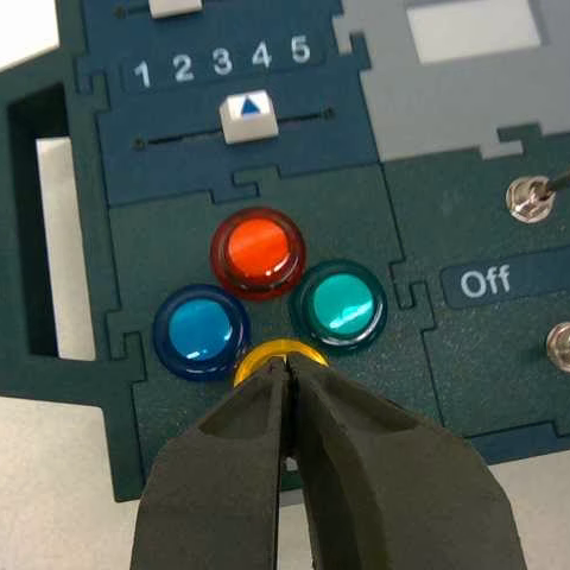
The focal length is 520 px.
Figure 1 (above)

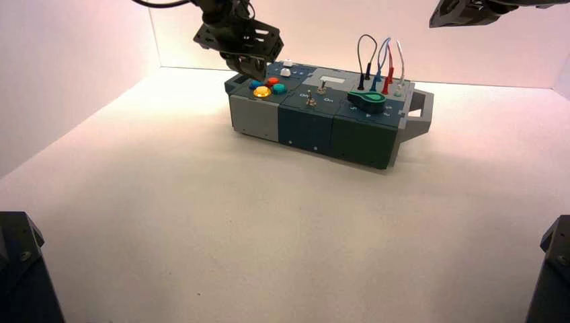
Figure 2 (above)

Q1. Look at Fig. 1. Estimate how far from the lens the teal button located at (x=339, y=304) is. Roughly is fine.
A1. Estimated at 17 cm.

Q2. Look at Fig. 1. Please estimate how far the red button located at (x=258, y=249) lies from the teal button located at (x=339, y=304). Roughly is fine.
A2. They're about 3 cm apart.

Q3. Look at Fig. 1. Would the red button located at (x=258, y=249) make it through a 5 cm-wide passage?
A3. yes

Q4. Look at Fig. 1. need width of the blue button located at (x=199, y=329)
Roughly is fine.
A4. It's about 3 cm across.

